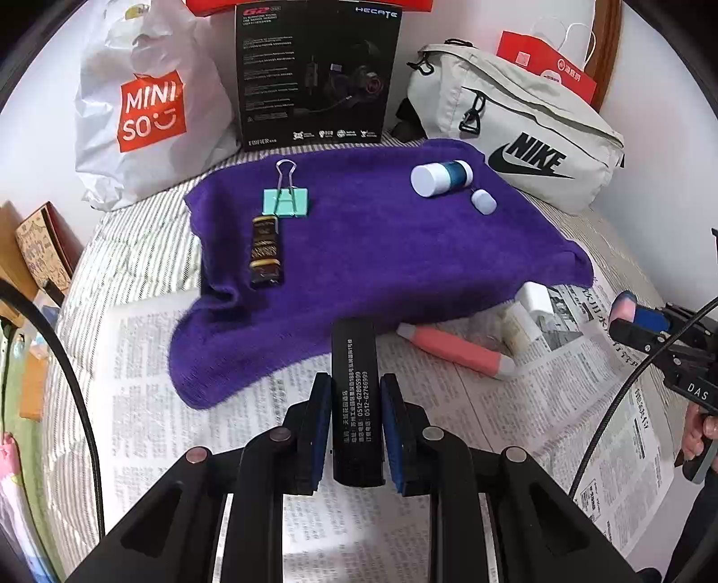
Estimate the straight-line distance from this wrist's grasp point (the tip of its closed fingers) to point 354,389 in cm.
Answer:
1.6

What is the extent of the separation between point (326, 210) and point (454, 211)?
0.137 meters

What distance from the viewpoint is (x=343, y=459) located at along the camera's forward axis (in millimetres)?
100

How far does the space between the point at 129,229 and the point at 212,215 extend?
0.154 m

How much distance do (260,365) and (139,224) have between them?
0.254 meters

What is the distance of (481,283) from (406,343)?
6.8cm

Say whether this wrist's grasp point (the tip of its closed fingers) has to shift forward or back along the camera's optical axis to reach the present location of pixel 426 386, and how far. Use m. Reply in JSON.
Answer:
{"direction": "forward", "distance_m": 0.038}

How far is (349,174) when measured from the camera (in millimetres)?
283

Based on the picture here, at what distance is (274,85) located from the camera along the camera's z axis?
25.7cm

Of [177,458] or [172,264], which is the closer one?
[177,458]

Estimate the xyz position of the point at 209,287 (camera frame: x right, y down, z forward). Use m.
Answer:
(-0.094, -0.016, 0.161)

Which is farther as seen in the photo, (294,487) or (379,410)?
(379,410)

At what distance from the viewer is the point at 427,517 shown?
11.8 centimetres

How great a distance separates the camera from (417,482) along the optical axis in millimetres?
63

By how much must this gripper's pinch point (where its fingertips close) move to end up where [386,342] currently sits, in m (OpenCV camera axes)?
(0.021, -0.014, 0.054)

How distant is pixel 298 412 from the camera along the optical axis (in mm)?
94

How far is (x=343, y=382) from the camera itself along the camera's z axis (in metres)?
0.116

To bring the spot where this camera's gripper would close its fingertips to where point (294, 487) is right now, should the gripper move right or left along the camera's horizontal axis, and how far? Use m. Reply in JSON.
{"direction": "left", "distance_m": 0.017}

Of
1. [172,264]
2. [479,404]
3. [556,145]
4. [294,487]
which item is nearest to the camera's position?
[294,487]

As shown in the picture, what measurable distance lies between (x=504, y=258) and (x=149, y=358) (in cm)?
31.7

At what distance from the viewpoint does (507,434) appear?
0.149m

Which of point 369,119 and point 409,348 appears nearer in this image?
point 409,348

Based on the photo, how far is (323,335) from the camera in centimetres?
15.6

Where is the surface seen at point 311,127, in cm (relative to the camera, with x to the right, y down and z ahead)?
(-6.1, -26.3, 32.6)

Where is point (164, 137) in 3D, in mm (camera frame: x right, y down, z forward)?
(-211, -194, 204)

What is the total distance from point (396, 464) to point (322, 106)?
40.4 cm

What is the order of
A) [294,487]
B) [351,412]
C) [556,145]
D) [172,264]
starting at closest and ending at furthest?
[294,487]
[351,412]
[172,264]
[556,145]
